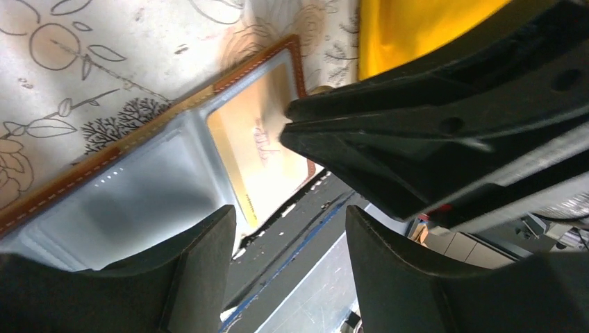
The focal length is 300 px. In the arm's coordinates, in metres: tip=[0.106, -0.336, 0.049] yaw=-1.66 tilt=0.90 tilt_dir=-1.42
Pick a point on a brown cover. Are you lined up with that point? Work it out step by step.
Brown cover: at (44, 197)
Spot straight below the gripper: (248, 180)
Offset right in the image ≈ -0.078 m
Offset up in the image ≈ 0.040 m (as if seen from straight overhead; perspective puts the point's pixel below the landing spot)
Image right, in the arm's axes = (cos(yaw), sin(yaw)) = (cos(-1.66), sin(-1.66)) = (-0.089, -0.996)
Image up, in the arm's axes = (-sin(yaw), cos(yaw)) = (0.996, -0.089)
Move = offset right × image right + offset up × image up = -0.078 × (-0.089, -0.996) + 0.040 × (0.996, -0.089) = (0.047, 0.074) m
New position = tip + move = (0.106, -0.336) + (0.047, 0.074) = (0.153, -0.262) m
Length of the move = √(0.047² + 0.074²) = 0.088 m
Lined up (within 0.02 m)? 0.088 ≥ 0.02, so no
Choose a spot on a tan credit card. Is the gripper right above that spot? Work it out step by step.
Tan credit card: at (269, 170)
Spot straight below the gripper: (248, 180)
Offset right in the image ≈ 0.017 m
Offset up in the image ≈ -0.004 m
Image right, in the arm's axes = (cos(yaw), sin(yaw)) = (cos(-1.66), sin(-1.66)) = (-0.089, -0.996)
Image up, in the arm's axes = (-sin(yaw), cos(yaw)) = (0.996, -0.089)
Move = offset right × image right + offset up × image up = 0.017 × (-0.089, -0.996) + (-0.004) × (0.996, -0.089) = (-0.005, -0.017) m
New position = tip + move = (0.106, -0.336) + (-0.005, -0.017) = (0.101, -0.353) m
Length of the move = √((-0.005)² + (-0.017)²) = 0.018 m
Lined up (within 0.02 m)? 0.018 < 0.02, so yes
